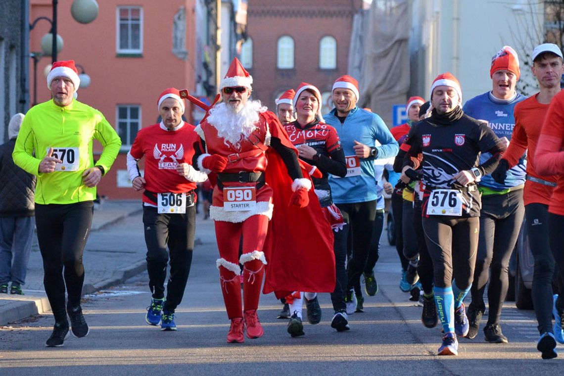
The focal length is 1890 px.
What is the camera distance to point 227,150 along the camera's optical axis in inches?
558

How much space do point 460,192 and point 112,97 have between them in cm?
6008

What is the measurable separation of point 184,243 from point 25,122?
217 centimetres

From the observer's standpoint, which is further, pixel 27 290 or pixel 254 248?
pixel 27 290

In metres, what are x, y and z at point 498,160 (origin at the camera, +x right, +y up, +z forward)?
(1.54, 0.20, 13.37)

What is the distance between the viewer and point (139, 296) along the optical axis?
2231cm

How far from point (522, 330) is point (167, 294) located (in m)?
2.96

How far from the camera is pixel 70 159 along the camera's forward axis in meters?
14.1

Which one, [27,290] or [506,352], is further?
[27,290]

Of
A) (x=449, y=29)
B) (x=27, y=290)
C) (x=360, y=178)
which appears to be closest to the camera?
(x=360, y=178)

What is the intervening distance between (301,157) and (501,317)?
9.35 feet

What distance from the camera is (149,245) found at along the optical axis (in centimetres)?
1572

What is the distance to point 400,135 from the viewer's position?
21.9 meters

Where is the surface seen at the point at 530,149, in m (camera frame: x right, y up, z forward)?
(1.69, 0.26, 12.87)

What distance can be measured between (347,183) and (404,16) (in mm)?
53004

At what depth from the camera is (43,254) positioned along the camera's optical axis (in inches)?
559

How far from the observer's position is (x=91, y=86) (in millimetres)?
72542

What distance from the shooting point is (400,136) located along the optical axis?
21846mm

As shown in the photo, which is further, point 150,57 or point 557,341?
point 150,57

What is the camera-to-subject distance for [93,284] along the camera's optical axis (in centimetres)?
2308

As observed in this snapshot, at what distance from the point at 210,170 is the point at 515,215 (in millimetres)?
2314

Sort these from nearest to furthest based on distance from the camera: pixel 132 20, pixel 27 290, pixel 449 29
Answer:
pixel 27 290
pixel 449 29
pixel 132 20

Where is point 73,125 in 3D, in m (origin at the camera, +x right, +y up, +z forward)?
(-1.58, 0.47, 14.28)
